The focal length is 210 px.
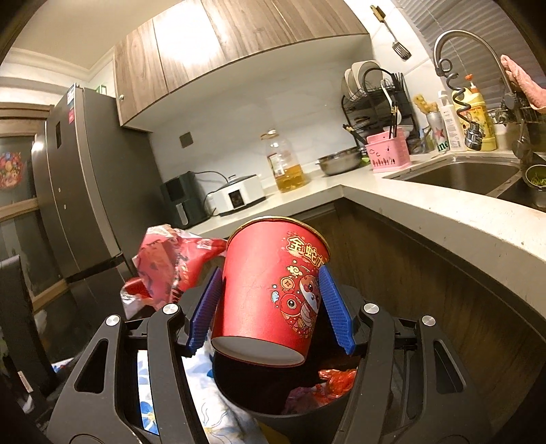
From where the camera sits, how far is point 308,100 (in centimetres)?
115.7

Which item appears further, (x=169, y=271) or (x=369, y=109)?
(x=369, y=109)

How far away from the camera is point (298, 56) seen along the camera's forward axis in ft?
3.042

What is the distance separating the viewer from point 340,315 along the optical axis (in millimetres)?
77

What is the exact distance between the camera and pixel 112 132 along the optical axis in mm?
835

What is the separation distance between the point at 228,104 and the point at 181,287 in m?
1.314

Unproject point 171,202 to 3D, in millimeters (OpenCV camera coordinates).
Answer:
(-558, -86, 1073)

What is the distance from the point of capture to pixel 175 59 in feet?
2.618

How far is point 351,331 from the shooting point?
6.5 cm

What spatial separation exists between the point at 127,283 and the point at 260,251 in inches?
5.76

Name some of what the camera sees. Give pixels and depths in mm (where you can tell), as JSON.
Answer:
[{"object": "red snack bag", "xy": [167, 266], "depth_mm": 165}, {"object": "pink holder", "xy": [387, 153], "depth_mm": 596}, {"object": "sink", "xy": [457, 176]}, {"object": "oil bottle", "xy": [284, 160], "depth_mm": 1039}, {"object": "red paper cup", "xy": [273, 290], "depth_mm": 99}]

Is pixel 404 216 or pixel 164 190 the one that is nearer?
pixel 404 216

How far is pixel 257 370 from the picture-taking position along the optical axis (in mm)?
283

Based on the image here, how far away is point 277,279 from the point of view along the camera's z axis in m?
0.105

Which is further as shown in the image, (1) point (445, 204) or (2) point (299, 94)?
(2) point (299, 94)

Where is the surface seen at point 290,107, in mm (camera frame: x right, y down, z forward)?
(126, -691, 1175)

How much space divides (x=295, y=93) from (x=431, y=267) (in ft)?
4.084

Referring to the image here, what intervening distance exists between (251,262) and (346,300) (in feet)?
0.184
